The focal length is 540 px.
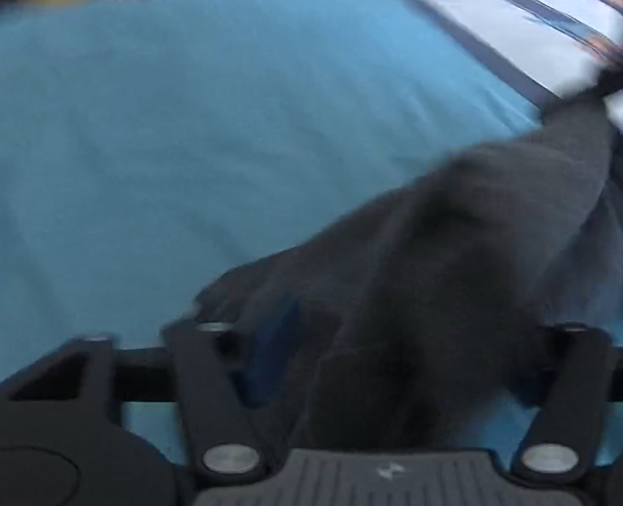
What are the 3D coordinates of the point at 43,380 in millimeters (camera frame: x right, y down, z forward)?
(-47, 23, 85)

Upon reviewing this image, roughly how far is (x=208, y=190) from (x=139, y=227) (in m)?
0.047

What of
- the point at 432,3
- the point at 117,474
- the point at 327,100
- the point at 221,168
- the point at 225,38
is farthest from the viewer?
the point at 432,3

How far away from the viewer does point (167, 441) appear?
0.639 ft

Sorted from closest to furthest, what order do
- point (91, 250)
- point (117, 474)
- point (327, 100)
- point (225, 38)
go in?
point (117, 474), point (91, 250), point (327, 100), point (225, 38)

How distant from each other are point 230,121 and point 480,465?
32.4cm

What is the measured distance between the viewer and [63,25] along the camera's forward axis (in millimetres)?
467

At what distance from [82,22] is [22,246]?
1.033 feet

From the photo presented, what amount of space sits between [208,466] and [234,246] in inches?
8.33

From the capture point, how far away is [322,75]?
412 mm

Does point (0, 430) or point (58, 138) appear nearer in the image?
point (0, 430)

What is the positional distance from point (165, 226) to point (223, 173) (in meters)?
0.053

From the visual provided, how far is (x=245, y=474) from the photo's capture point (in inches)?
2.59

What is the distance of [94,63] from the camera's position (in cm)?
41.4

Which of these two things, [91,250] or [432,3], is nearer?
[91,250]

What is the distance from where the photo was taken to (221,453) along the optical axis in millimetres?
69

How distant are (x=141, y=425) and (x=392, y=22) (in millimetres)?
455

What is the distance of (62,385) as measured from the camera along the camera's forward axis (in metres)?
0.087

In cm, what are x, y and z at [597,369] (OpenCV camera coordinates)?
(4.7, 2.1, 8.0)

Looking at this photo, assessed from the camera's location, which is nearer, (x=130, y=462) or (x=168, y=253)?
(x=130, y=462)

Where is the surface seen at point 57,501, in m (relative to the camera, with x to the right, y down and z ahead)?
(-0.033, 0.032, 0.059)

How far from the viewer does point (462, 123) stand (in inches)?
14.55

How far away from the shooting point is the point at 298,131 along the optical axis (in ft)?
1.149
